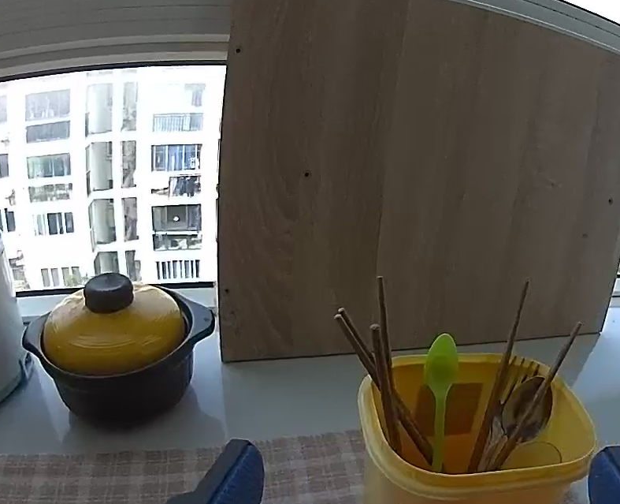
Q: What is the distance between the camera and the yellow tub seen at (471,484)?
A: Approximately 216 millimetres
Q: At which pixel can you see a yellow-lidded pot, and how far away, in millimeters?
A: (116,347), 398 millimetres
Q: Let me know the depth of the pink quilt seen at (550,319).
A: Pink quilt not visible
